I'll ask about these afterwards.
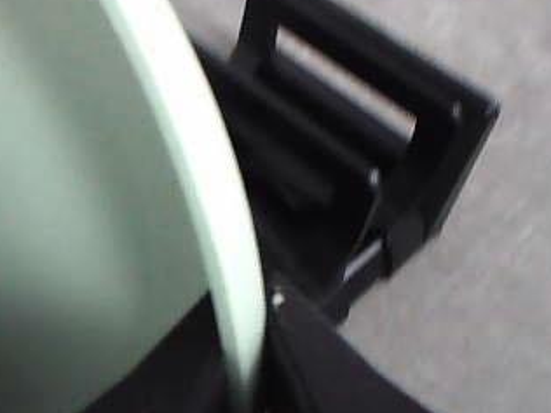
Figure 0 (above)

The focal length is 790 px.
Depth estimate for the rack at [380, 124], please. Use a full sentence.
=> The rack at [380, 124] is at a depth of 12.7 inches.
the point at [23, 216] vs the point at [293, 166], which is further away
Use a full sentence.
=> Measured from the camera, the farther of the point at [23, 216] and the point at [293, 166] is the point at [293, 166].
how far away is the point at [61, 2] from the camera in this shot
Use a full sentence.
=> The z-distance from the camera to the point at [61, 2] is 5.0 inches.
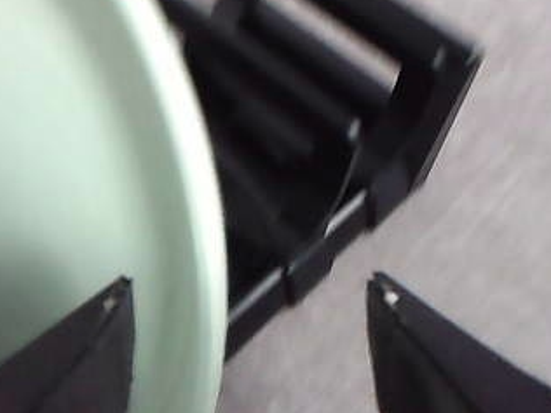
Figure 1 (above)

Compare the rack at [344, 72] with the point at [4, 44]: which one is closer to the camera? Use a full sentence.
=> Depth-wise, of the rack at [344, 72] and the point at [4, 44], the nearer is the point at [4, 44].
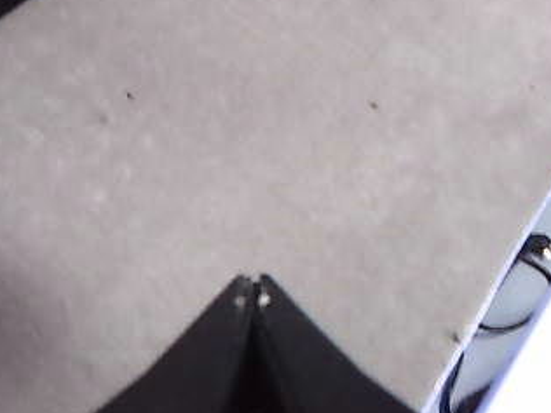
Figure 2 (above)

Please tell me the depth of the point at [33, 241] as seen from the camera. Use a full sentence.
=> Along the camera's viewing axis, the point at [33, 241] is 17.5 inches out.
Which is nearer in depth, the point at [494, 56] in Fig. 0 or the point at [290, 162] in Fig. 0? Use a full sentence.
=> Comparing the point at [494, 56] in Fig. 0 and the point at [290, 162] in Fig. 0, the smaller distance from the camera belongs to the point at [290, 162] in Fig. 0.
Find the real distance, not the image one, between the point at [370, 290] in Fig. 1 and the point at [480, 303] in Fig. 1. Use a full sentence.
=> A string stretched from the point at [370, 290] in Fig. 1 to the point at [480, 303] in Fig. 1 would measure 7.9 inches.
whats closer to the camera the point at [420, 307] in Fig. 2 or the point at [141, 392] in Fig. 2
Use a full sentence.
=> Looking at the point at [420, 307] in Fig. 2 and the point at [141, 392] in Fig. 2, the camera sits closer to the point at [141, 392] in Fig. 2.
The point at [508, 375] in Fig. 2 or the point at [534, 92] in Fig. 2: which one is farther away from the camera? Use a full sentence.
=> Of the pair the point at [508, 375] in Fig. 2 and the point at [534, 92] in Fig. 2, the one farther out is the point at [534, 92] in Fig. 2.
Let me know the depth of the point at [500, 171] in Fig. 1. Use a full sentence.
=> The point at [500, 171] in Fig. 1 lies at roughly 14.2 inches from the camera.
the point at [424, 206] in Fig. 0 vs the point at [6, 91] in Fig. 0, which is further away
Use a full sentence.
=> Of the point at [424, 206] in Fig. 0 and the point at [6, 91] in Fig. 0, the more distant from the viewpoint is the point at [424, 206] in Fig. 0.
